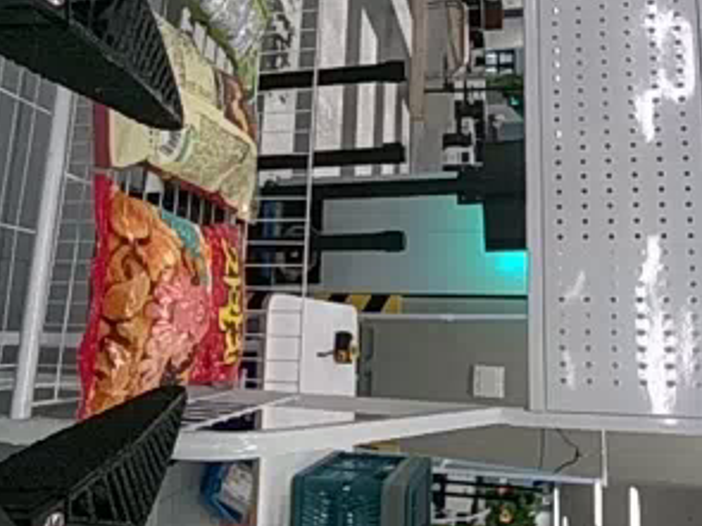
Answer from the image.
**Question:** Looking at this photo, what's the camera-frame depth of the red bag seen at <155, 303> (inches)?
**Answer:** 15.9in

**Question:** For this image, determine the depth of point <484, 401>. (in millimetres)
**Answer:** 2048mm

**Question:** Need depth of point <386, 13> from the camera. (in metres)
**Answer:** 5.240m

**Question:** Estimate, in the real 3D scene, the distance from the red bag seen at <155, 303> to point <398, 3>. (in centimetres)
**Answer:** 607.8cm

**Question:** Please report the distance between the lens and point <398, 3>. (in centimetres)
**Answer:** 568.3cm

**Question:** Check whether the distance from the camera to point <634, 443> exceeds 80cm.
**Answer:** yep

